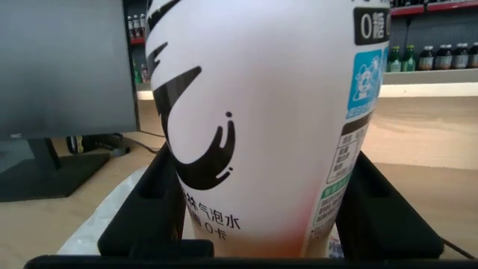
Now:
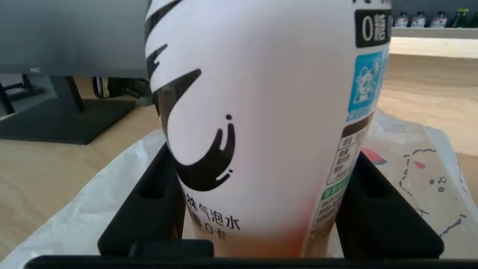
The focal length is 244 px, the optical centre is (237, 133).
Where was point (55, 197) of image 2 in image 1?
[44, 246]
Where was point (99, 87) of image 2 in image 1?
[73, 144]
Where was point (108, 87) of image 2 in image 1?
[82, 143]
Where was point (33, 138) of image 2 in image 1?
[13, 198]
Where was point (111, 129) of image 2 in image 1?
[89, 181]
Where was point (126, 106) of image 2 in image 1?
[101, 158]
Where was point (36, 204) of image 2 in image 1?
[26, 254]
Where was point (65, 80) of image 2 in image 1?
[43, 141]
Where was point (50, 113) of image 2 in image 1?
[26, 174]
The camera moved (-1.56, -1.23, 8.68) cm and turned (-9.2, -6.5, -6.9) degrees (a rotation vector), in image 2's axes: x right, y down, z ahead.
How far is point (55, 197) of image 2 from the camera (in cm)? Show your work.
Same point in image 1: (44, 246)
Lens distortion: small
With the camera's turn undone = (44, 246) rotated by (9.2, 6.5, 6.9) degrees = (85, 176)
Disparity in x = 85 - 55 = 30 px
Pixels from centre = 85 - 237 = -152 px
Depth = (focal length * move right - pixels from centre * move ahead) / disparity = (244 * (-1.56) - (-152) * 8.68) / 30 = (-380.64 - (-1319.36)) / 30 = 938.72 / 30 = 31.3 cm
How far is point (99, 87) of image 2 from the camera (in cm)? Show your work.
Same point in image 1: (73, 144)
Lens distortion: small
With the camera's turn undone = (73, 144) rotated by (9.2, 6.5, 6.9) degrees = (111, 88)
Disparity in x = 111 - 99 = 12 px
Pixels from centre = 111 - 237 = -126 px
Depth = (focal length * move right - pixels from centre * move ahead) / disparity = (244 * (-1.56) - (-126) * 8.68) / 12 = (-380.64 - (-1093.68)) / 12 = 713.04 / 12 = 59.4 cm
